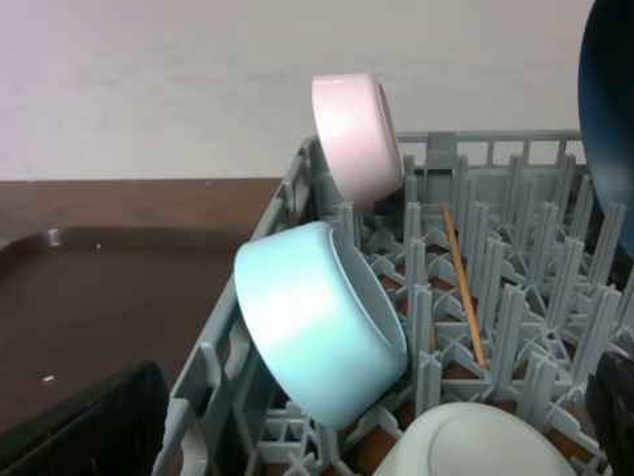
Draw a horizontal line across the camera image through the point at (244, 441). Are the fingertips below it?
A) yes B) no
B
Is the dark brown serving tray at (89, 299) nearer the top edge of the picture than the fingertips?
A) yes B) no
A
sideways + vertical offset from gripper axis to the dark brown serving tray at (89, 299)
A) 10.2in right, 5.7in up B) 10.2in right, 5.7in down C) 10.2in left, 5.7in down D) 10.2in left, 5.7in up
C
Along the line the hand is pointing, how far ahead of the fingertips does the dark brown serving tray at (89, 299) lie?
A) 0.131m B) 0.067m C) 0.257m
C
